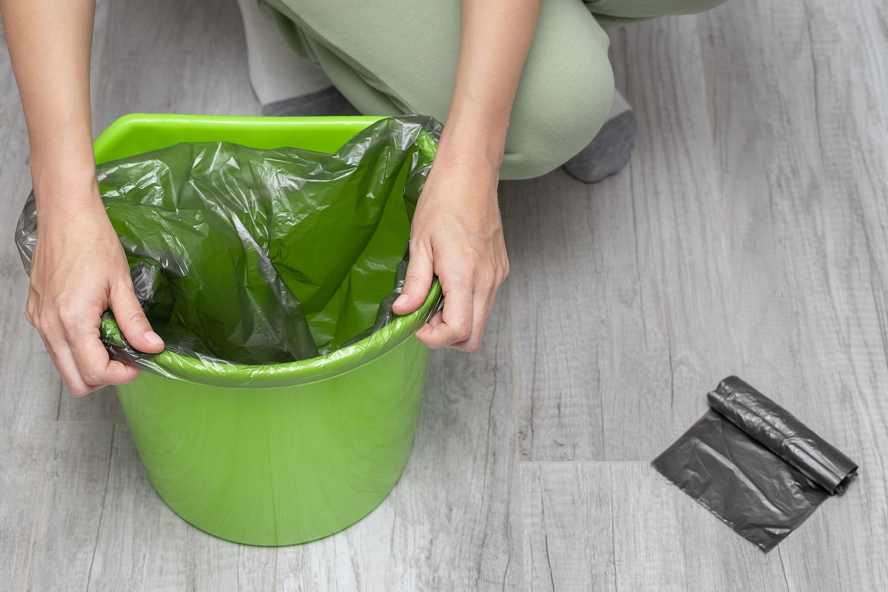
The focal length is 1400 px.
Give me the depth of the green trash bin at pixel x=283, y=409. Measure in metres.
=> The green trash bin at pixel x=283, y=409 sits about 1.088 metres away.
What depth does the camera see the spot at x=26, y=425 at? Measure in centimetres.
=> 130.6 centimetres.
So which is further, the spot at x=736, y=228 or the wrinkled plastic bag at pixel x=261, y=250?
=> That would be the spot at x=736, y=228.
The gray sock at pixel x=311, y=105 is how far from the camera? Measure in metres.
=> About 1.492 metres from the camera.
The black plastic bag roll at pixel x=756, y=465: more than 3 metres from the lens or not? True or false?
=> false
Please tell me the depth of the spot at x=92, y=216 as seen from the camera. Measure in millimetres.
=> Estimated at 1047 millimetres.
